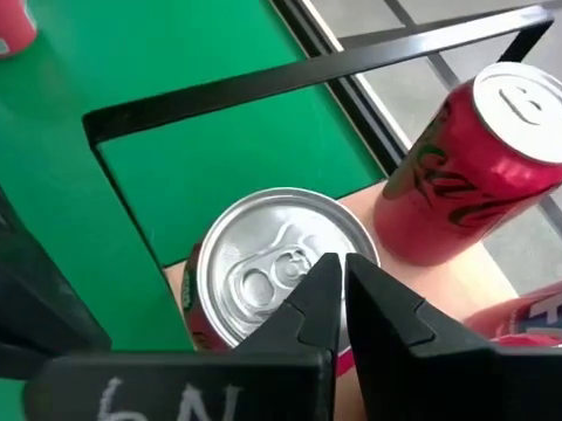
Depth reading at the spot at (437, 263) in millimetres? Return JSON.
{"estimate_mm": 240}
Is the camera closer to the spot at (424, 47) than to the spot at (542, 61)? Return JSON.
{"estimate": true}
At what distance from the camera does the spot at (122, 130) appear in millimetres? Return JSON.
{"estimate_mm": 114}
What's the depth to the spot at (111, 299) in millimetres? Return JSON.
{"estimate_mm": 265}
